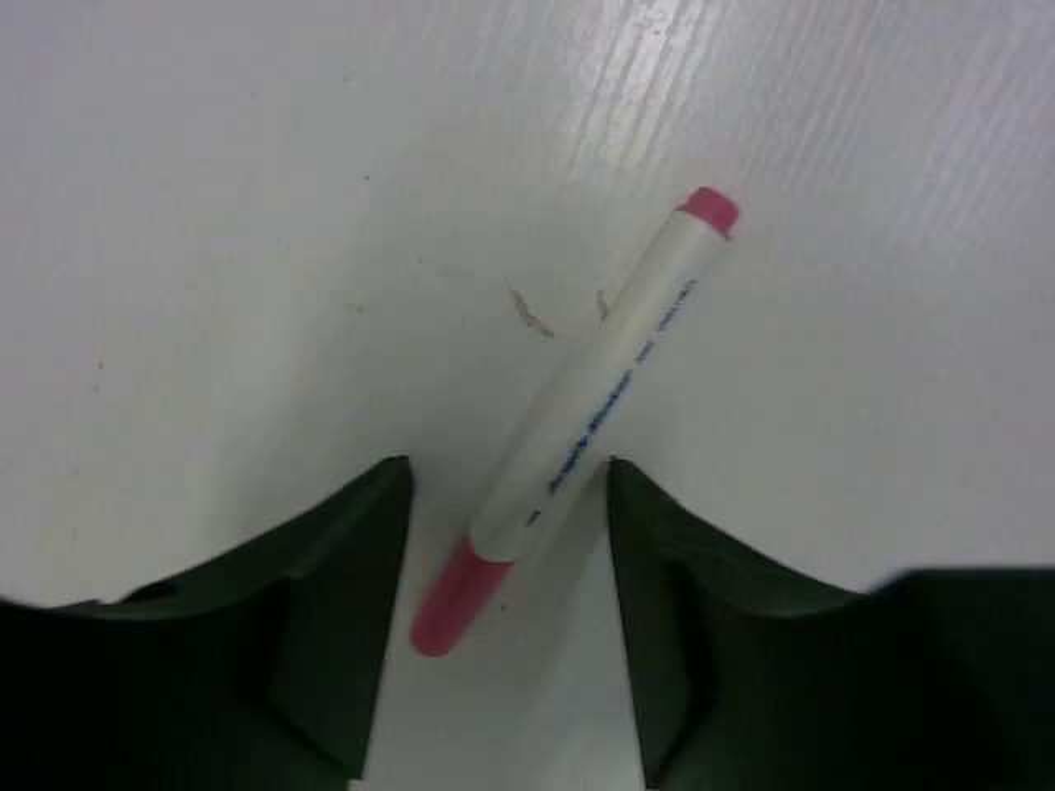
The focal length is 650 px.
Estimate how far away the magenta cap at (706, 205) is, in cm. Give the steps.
True size ≈ 1.1 cm
Edges: (690, 196), (734, 222)
Apparent size = sqrt((734 - 690)^2 + (222 - 196)^2) = 51 px
Depth = focal length * true size / apparent size = 650 * 1.1 / 51 = 14.0 cm
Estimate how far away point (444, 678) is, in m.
0.162
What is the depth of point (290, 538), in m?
0.097
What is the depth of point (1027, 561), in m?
0.152
